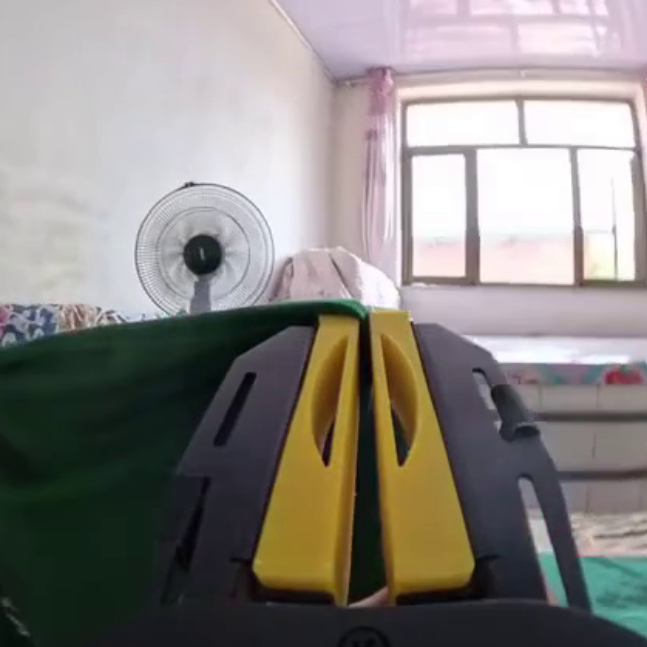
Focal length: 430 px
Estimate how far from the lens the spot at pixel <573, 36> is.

Depth: 3.29 meters.

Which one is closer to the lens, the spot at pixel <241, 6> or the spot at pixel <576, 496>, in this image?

The spot at pixel <576, 496>, it seems.

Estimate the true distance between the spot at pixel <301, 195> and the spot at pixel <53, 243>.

The distance is about 2.82 meters.

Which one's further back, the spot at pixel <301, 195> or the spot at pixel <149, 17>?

Probably the spot at pixel <301, 195>.

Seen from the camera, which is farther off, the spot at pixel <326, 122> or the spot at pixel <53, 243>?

The spot at pixel <326, 122>, I'd say.

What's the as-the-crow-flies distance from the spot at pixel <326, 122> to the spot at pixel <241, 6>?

Somewhere around 1.89 meters.

